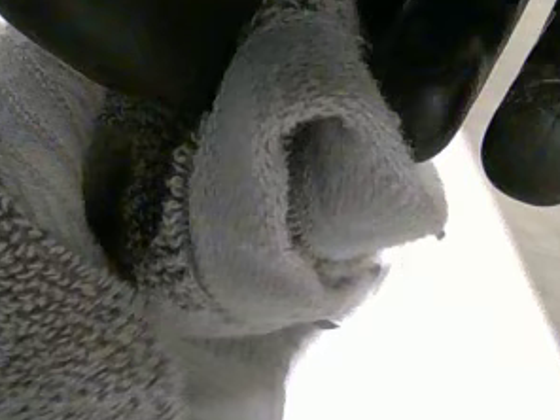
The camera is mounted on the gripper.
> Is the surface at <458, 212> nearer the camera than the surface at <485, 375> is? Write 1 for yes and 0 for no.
0
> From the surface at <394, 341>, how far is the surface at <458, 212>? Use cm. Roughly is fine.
20
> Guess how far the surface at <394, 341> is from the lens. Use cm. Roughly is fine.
41
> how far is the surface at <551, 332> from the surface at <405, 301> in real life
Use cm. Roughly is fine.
23
